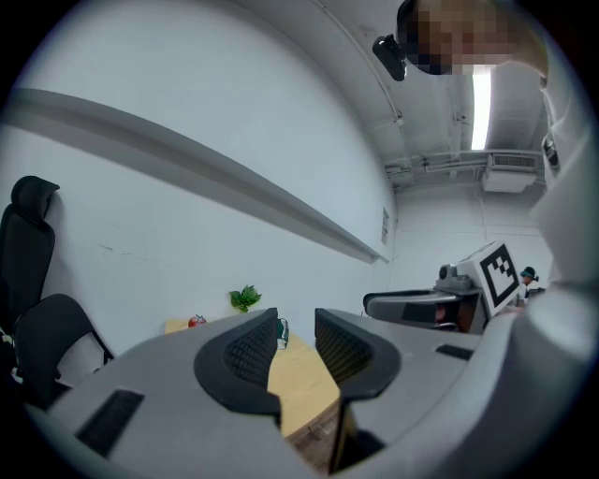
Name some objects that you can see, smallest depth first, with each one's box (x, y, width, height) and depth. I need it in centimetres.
1. green and white can: [277, 318, 12, 32]; 64.1 cm
2. green leafy plant: [229, 285, 33, 27]; 71.0 cm

